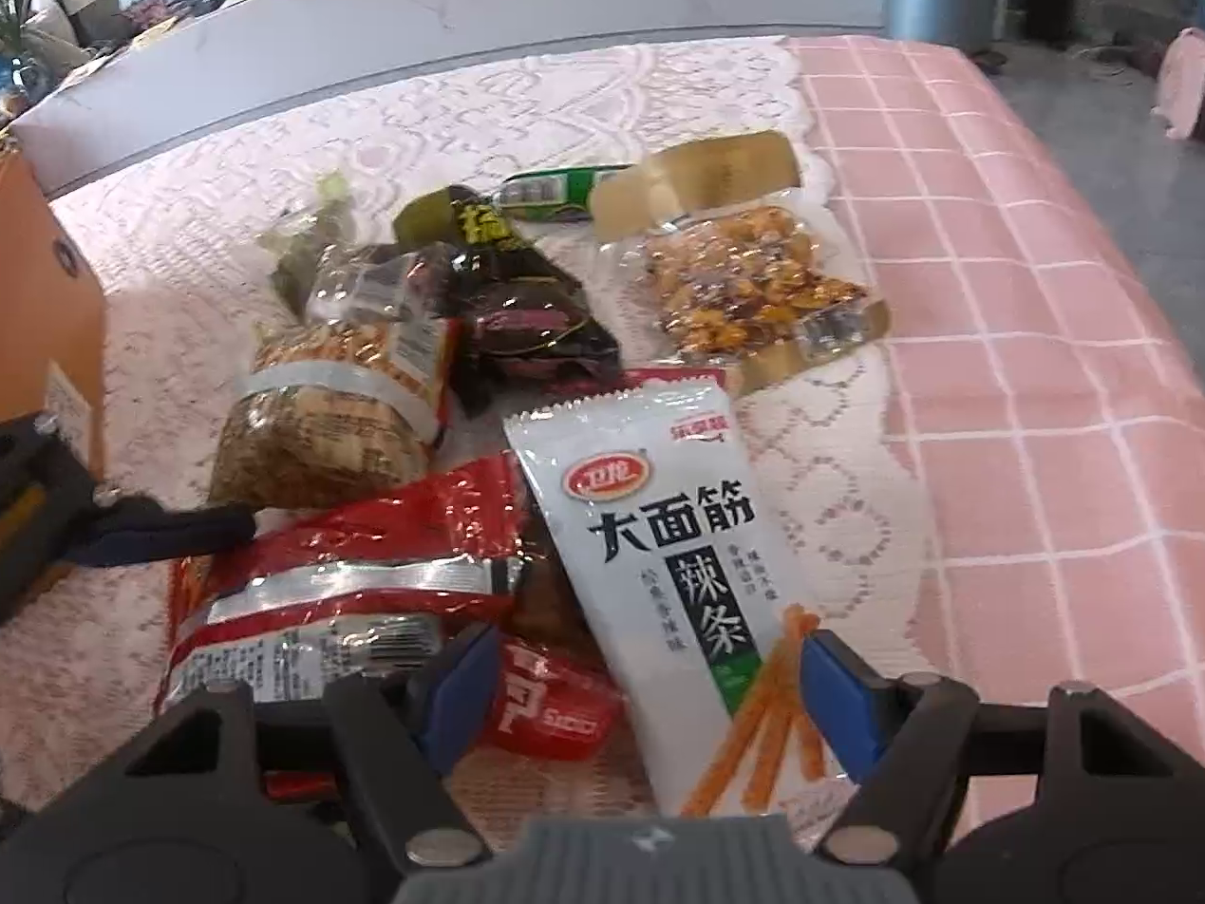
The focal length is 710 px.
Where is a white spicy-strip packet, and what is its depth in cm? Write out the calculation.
Pixel: (667, 556)
Edges: (600, 646), (796, 566)
Size in pixels = sqrt((796 - 600)**2 + (646 - 566)**2) = 212 px
Actual size ~ 5.4 cm
Distance from the camera = focal length * actual size / size in pixels = 710 * 5.4 / 212 = 18.1 cm
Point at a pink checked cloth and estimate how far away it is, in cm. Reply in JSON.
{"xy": [1046, 309], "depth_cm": 25.6}
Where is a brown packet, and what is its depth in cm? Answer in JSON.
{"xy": [334, 413], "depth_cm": 18.6}
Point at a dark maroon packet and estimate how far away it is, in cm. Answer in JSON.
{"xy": [524, 318], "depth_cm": 23.4}
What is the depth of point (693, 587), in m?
0.169
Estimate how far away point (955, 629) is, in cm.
18.8
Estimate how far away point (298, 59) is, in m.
1.391
